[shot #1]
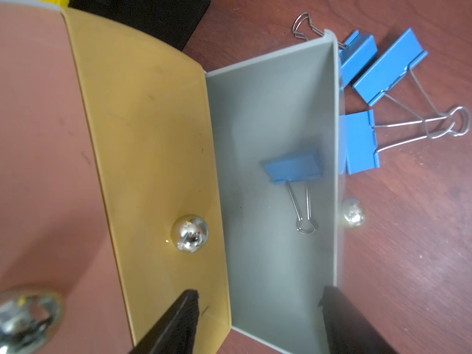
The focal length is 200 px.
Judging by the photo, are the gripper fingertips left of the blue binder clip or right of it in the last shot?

left

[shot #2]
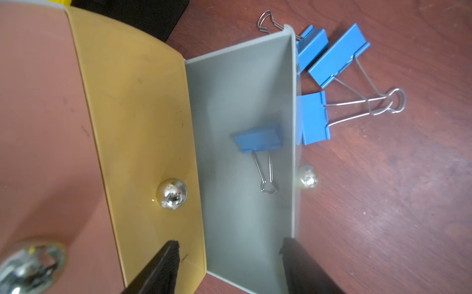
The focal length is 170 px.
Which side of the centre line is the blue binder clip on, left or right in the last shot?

right

